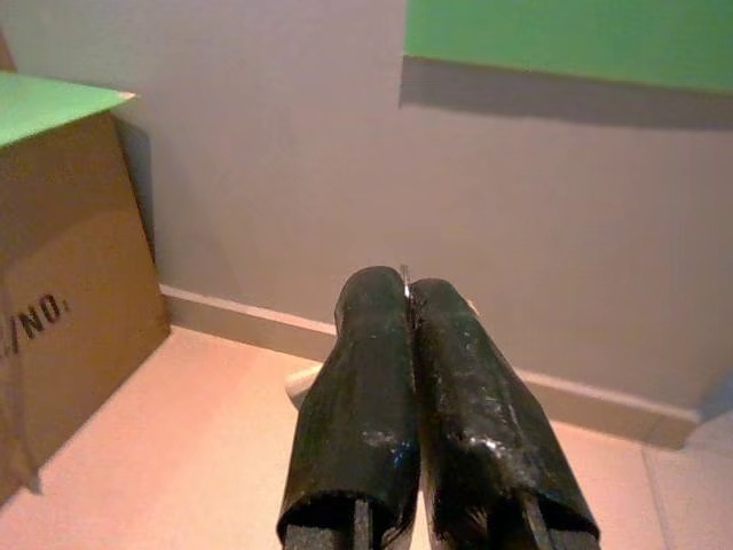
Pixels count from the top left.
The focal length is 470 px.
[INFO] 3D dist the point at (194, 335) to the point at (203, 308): 6.9 centimeters
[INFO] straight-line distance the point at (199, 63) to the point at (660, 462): 99.4 centimeters
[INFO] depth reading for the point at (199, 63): 67.6 centimeters
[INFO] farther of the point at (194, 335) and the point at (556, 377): The point at (194, 335)
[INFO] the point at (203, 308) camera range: 94.2 centimeters
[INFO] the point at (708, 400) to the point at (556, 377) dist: 26.0 centimeters
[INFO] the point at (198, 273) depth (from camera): 91.9 centimeters
